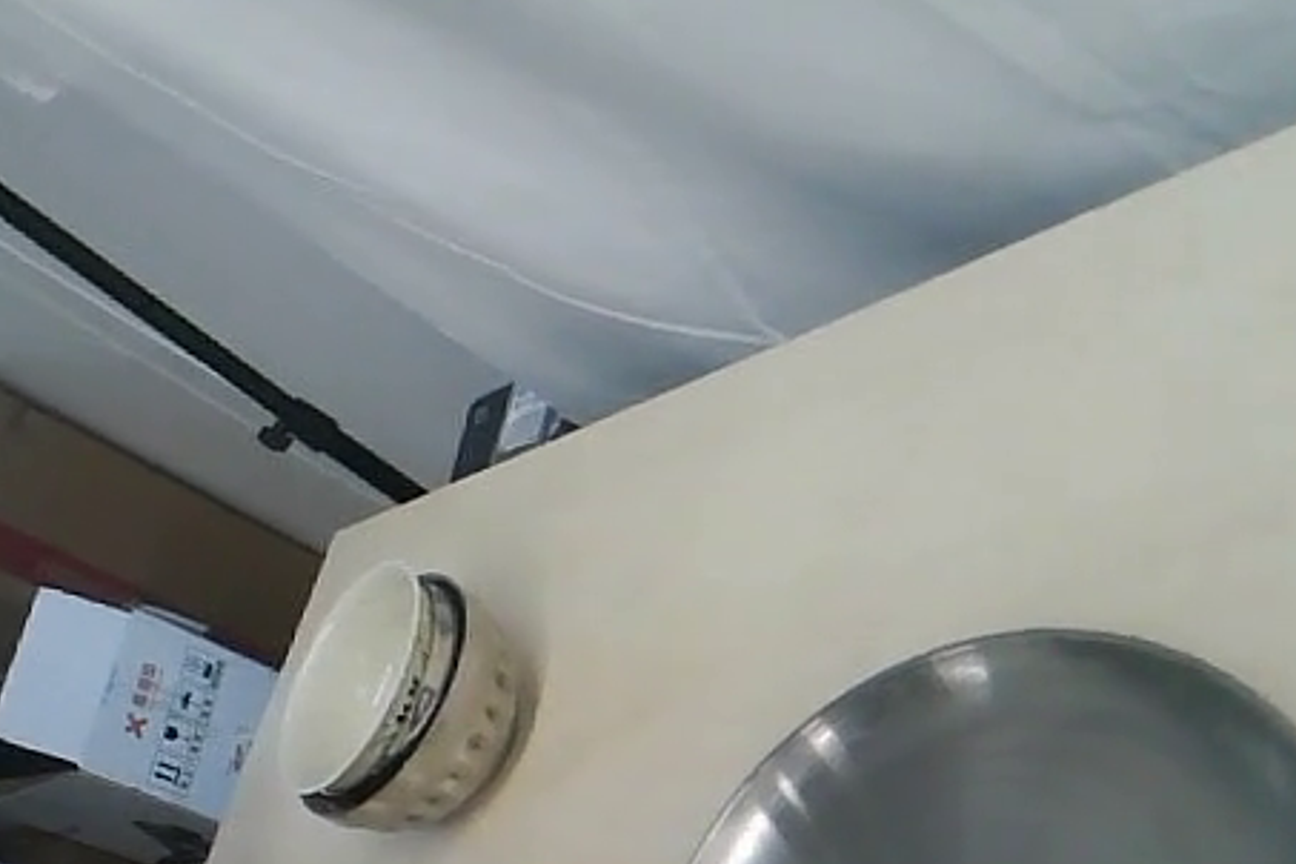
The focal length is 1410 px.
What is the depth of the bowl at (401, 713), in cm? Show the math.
Actual span ≈ 12.8 cm
Opposite edges: (373, 828), (436, 575)
Span in the image = sqrt((436 - 373)^2 + (828 - 575)^2) = 261 px
Distance = focal length * actual span / span in the image = 1410 * 12.8 / 261 = 69.1 cm
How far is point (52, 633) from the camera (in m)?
1.584
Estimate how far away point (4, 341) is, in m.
1.696
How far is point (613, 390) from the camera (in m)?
0.928
